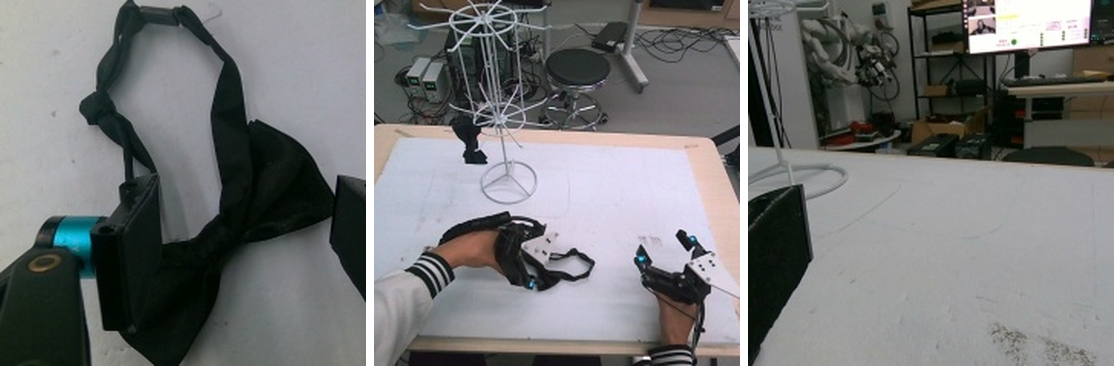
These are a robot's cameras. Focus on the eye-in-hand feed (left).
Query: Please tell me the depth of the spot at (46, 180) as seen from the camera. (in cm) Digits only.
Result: 16.3
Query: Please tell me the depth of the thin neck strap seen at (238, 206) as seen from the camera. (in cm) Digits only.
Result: 12.2
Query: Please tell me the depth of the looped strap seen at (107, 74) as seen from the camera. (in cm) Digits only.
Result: 15.6
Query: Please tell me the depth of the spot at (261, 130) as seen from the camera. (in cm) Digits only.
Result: 12.6
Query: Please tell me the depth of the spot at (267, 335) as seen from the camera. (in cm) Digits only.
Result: 12.8
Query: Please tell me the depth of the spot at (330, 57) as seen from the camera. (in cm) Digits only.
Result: 13.8
